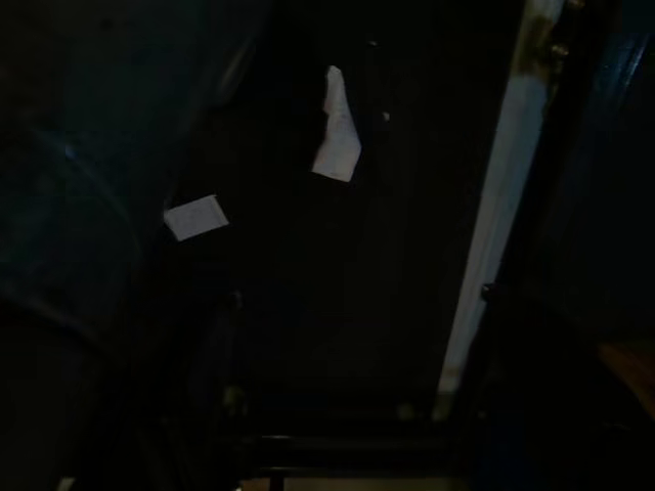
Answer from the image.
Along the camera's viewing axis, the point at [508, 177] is 22 inches out.
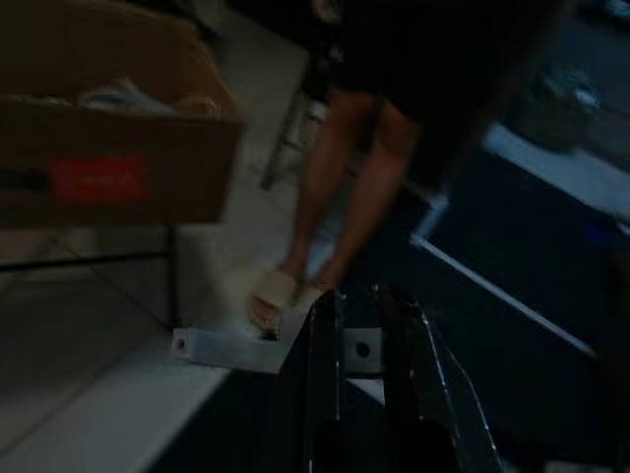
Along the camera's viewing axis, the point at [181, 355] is 4 inches out.
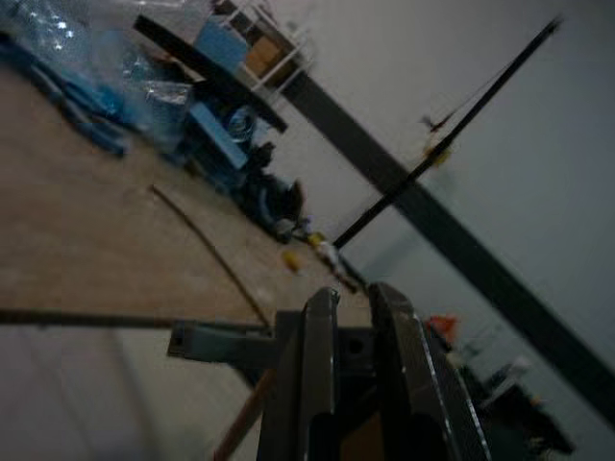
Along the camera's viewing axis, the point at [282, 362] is 3 inches out.
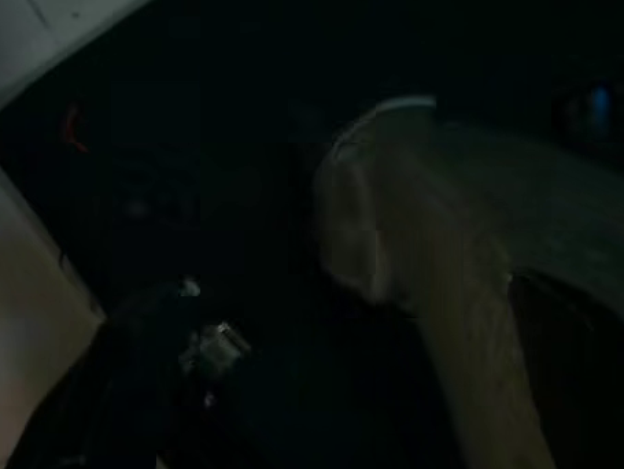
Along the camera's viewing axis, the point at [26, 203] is 25 inches out.
